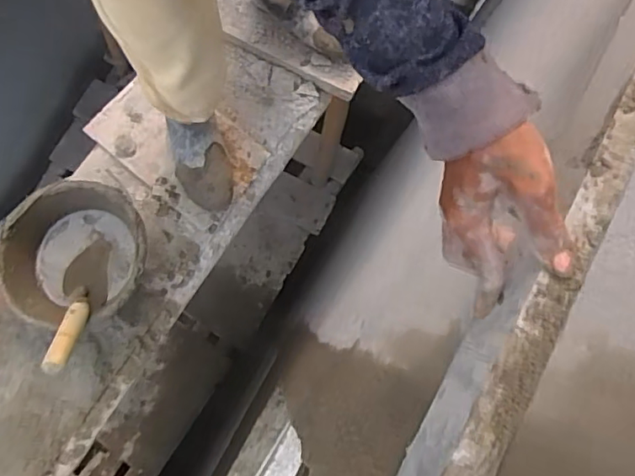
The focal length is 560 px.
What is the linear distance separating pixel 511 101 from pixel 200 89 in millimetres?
415

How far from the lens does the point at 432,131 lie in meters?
0.367

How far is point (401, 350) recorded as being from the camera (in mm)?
694

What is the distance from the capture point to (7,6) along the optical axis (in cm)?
189.9

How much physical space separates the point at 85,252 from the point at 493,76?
0.812 metres

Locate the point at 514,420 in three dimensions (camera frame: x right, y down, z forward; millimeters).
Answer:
(114, 104, 351)

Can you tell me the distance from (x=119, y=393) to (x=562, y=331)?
88.1 cm

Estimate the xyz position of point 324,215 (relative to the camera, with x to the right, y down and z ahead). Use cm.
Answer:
(3.2, -12.4, 279.1)

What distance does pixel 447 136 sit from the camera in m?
0.343

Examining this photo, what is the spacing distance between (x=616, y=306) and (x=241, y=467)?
6.122 feet

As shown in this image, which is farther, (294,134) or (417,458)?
(294,134)

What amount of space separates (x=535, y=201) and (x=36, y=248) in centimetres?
87.9

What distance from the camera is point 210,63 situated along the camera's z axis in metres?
0.633

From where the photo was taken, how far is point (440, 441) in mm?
376

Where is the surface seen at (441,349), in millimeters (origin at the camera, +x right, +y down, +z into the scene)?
(119, 104, 569)

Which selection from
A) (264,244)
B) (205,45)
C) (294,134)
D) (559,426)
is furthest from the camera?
(264,244)

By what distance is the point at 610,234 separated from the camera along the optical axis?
357mm

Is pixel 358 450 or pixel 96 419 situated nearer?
pixel 358 450

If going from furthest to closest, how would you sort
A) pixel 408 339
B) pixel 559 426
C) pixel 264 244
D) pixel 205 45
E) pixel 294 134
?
1. pixel 264 244
2. pixel 294 134
3. pixel 408 339
4. pixel 205 45
5. pixel 559 426

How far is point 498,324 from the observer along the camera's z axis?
38.7 cm

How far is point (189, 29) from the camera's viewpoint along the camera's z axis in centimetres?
57.8

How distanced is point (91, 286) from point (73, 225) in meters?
0.127
